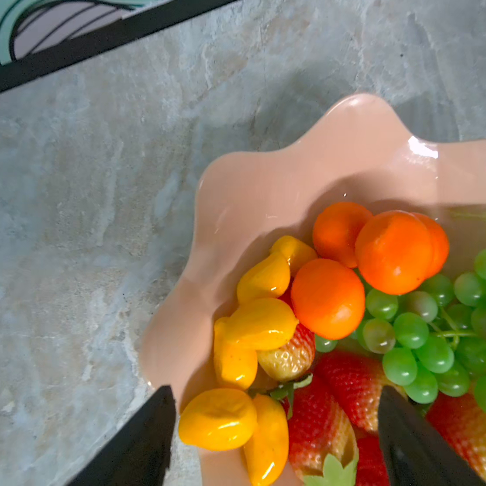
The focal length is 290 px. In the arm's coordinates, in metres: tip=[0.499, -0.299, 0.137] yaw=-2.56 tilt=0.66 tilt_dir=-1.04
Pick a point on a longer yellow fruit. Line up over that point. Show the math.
Longer yellow fruit: pixel (217, 426)
Going straight down, the gripper lands at: (271, 353)
Offset right in the image ≈ -0.027 m
Offset up in the image ≈ -0.030 m
Image right, in the arm's axes = (cos(yaw), sin(yaw)) = (cos(-2.56), sin(-2.56)) = (-0.836, -0.549)
Image up, in the arm's axes = (-sin(yaw), cos(yaw)) = (0.549, -0.836)
Move = offset right · image right + offset up · image up = -0.027 · (-0.836, -0.549) + (-0.030) · (0.549, -0.836) = (0.006, 0.040) m
Target = tip + move = (0.499, -0.299) + (0.006, 0.040) = (0.505, -0.259) m
Distance to move = √(0.006² + 0.040²) = 0.040 m
Lined up to begin with (within 0.02 m)? 0.040 ≥ 0.02, so no
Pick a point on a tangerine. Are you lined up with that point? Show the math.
Tangerine: pixel (327, 288)
Going straight down, the gripper lands at: (271, 353)
Offset right in the image ≈ 0.031 m
Offset up in the image ≈ 0.032 m
Image right, in the arm's axes = (cos(yaw), sin(yaw)) = (cos(-2.56), sin(-2.56)) = (-0.836, -0.549)
Image up, in the arm's axes = (-sin(yaw), cos(yaw)) = (0.549, -0.836)
Move = offset right · image right + offset up · image up = 0.031 · (-0.836, -0.549) + 0.032 · (0.549, -0.836) = (-0.008, -0.044) m
Target = tip + move = (0.499, -0.299) + (-0.008, -0.044) = (0.491, -0.343) m
Distance to move = √((-0.008)² + (-0.044)²) = 0.045 m
Lined up (within 0.02 m)? 0.045 ≥ 0.02, so no
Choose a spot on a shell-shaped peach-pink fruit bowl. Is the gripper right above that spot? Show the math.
Shell-shaped peach-pink fruit bowl: pixel (359, 159)
Going straight down, the gripper lands at: (271, 353)
Offset right in the image ≈ 0.058 m
Offset up in the image ≈ 0.112 m
Image right, in the arm's axes = (cos(yaw), sin(yaw)) = (cos(-2.56), sin(-2.56)) = (-0.836, -0.549)
Image up, in the arm's axes = (-sin(yaw), cos(yaw)) = (0.549, -0.836)
Move = offset right · image right + offset up · image up = 0.058 · (-0.836, -0.549) + 0.112 · (0.549, -0.836) = (0.013, -0.125) m
Target = tip + move = (0.499, -0.299) + (0.013, -0.125) = (0.512, -0.424) m
Distance to move = √(0.013² + (-0.125)²) = 0.126 m
Lined up (within 0.02 m)? 0.126 ≥ 0.02, so no
